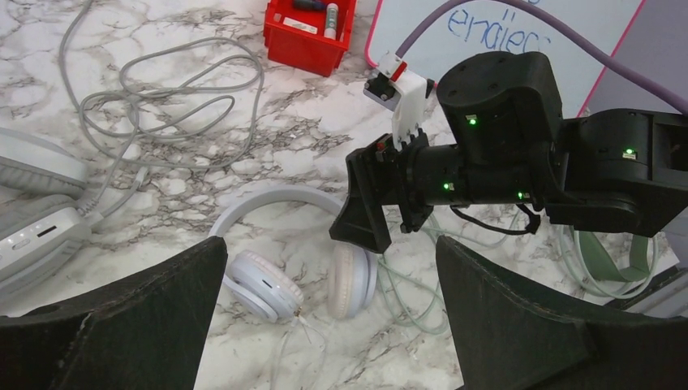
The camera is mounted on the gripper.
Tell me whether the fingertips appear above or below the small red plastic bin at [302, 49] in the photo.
below

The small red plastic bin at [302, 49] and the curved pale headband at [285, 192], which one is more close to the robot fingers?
the curved pale headband

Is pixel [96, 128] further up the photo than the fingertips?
yes

